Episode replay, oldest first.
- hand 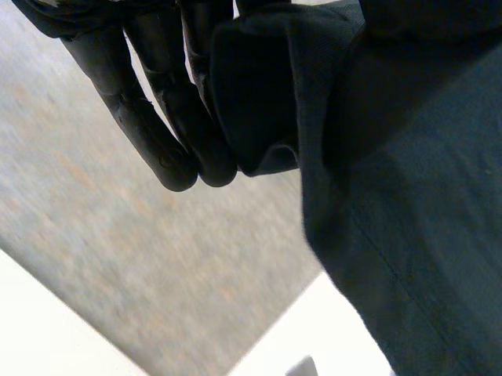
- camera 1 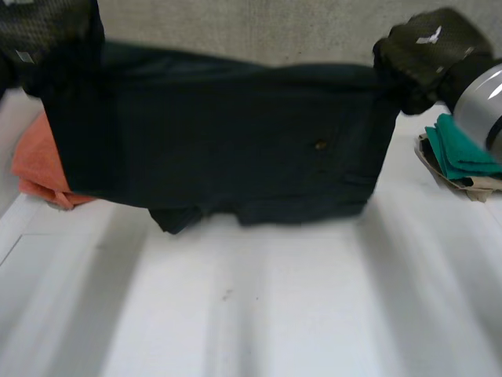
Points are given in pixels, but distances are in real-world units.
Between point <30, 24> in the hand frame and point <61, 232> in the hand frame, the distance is 46 centimetres.
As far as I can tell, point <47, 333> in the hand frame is 59 centimetres from the camera.
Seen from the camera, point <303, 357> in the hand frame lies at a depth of 59 centimetres.
